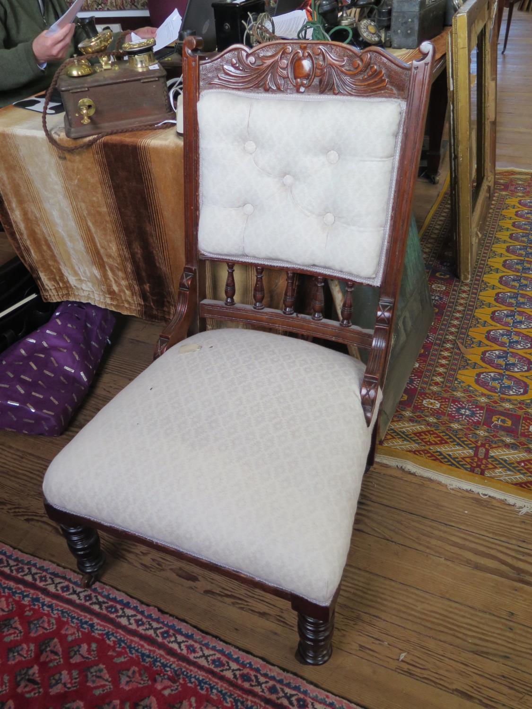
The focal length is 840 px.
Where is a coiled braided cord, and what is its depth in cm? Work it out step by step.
Pixel: (100, 134)
Edges: (44, 103), (167, 126)
Span in the image = √((167 − 44)² + (126 − 103)²) = 125 px
True span ≈ 30.4 cm
Depth = focal length × true span ÷ span in the image = 840 × 30.4 ÷ 125 = 204.3 cm
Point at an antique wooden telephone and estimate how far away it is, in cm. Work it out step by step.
Pixel: (109, 89)
Edges: (42, 115), (163, 69)
Span in the image = √((163 − 42)² + (115 − 69)²) = 129 px
True span ≈ 30.8 cm
Depth = focal length × true span ÷ span in the image = 840 × 30.8 ÷ 129 = 200.6 cm
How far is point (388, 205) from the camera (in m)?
1.684
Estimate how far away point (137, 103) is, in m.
2.035
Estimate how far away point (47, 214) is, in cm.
220.3
